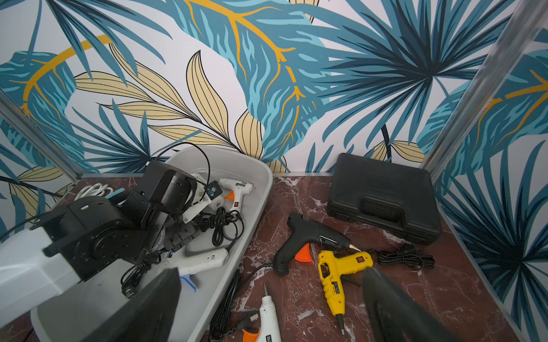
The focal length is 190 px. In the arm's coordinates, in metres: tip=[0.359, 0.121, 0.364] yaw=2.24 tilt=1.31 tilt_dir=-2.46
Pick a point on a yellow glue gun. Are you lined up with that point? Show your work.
Yellow glue gun: at (335, 273)
Going straight down, the gripper lands: below the picture
Error right in the picture ≈ 0.111 m
Error up in the picture ≈ 0.126 m
Picture right, in the arm's axes = (cos(yaw), sin(yaw)) = (cos(2.24), sin(2.24)) = (-0.620, 0.784)
Picture up, in the arm's axes = (-sin(yaw), cos(yaw)) = (-0.784, -0.620)
Move = error right * picture right + error up * picture up = 0.111 * (-0.620, 0.784) + 0.126 * (-0.784, -0.620) = (-0.168, 0.009) m
Goal = tip + move = (0.359, 0.121) + (-0.168, 0.009) = (0.191, 0.130) m
Distance to move = sqrt((-0.168)^2 + 0.009^2) = 0.168 m
Lined up (within 0.02 m)? 0.168 >= 0.02, so no
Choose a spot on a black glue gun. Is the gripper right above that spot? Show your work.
Black glue gun: at (310, 236)
Going straight down, the gripper lands: below the picture
Error right in the picture ≈ 0.073 m
Error up in the picture ≈ 0.200 m
Picture right, in the arm's axes = (cos(yaw), sin(yaw)) = (cos(2.24), sin(2.24)) = (-0.620, 0.784)
Picture up, in the arm's axes = (-sin(yaw), cos(yaw)) = (-0.784, -0.620)
Move = error right * picture right + error up * picture up = 0.073 * (-0.620, 0.784) + 0.200 * (-0.784, -0.620) = (-0.202, -0.067) m
Goal = tip + move = (0.359, 0.121) + (-0.202, -0.067) = (0.157, 0.054) m
Distance to move = sqrt((-0.202)^2 + (-0.067)^2) = 0.213 m
Lined up (within 0.02 m)? 0.213 >= 0.02, so no
